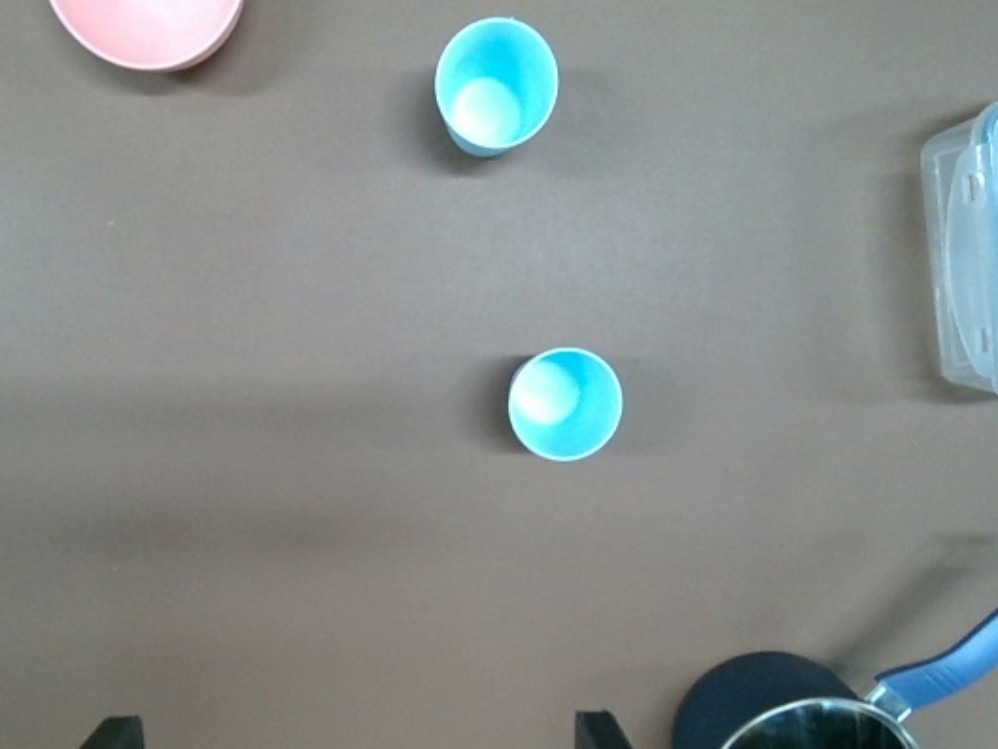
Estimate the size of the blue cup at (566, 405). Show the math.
True span ~ 8.3 cm
Opposite edges: (566, 348), (566, 460)
Apparent span = 460 - 348 = 112 px
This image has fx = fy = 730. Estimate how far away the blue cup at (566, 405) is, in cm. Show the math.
Distance from the camera = focal length * true span / apparent span = 730 * 8.3 / 112 = 54.1 cm
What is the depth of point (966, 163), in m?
0.489
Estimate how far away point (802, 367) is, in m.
0.566
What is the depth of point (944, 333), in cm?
55.1
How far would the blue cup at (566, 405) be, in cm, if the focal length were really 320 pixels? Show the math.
Distance from the camera = focal length * true span / apparent span = 320 * 8.3 / 112 = 23.7 cm
